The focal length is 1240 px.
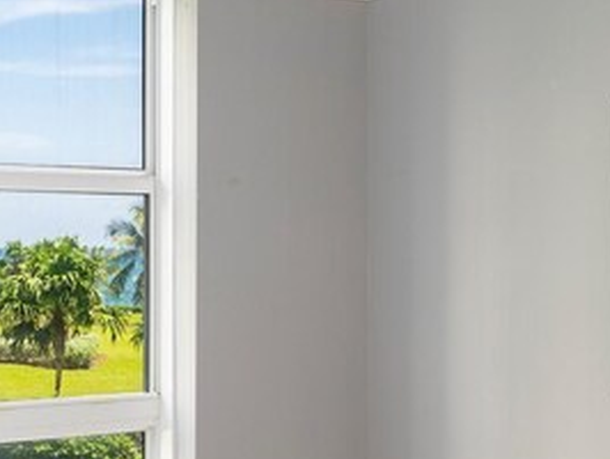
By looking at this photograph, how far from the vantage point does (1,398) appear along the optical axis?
383 centimetres

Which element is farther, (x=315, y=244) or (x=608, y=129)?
(x=315, y=244)

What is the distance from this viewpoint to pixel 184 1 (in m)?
4.10

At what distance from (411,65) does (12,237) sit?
1.49 meters

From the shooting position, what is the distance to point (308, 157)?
14.3ft

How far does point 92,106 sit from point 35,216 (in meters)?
0.42

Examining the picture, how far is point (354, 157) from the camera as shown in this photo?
4.47 metres

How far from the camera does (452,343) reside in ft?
13.6

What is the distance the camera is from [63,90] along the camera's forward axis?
13.0 feet

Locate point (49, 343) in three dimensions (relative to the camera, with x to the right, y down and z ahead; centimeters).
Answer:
(-82, 37, 394)

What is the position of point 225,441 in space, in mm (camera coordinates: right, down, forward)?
(-265, 708, 4127)

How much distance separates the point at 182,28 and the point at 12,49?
579mm

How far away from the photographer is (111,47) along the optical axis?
4.08 meters

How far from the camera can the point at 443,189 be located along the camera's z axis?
4.21 metres

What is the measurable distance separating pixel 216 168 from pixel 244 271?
1.19ft

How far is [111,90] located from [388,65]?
100 cm

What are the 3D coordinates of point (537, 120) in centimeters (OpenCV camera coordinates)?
(71, -33, 389)

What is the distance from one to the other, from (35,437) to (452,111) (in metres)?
1.73

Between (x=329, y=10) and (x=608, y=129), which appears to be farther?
(x=329, y=10)

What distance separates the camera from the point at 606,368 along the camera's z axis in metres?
3.67
